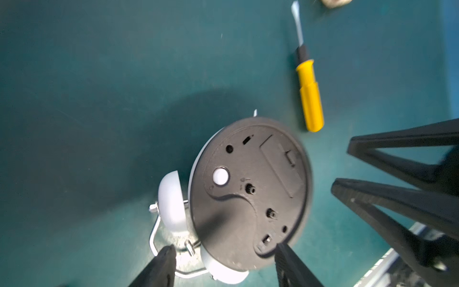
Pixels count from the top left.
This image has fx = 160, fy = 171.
Give me the range from the camera to the screwdriver. Measure in centimeters. A rough figure will do.
Answer:
20 centimeters
What lateral offset do the fingertips have to make up to be aligned with the screwdriver? Measure in centimeters. A rough figure will do.
Answer:
Right by 10 centimeters
Vertical misalignment, gripper frame, to the screwdriver: how much and which way? Measure in centimeters. A rough figure will do.
Answer:
Up by 6 centimeters
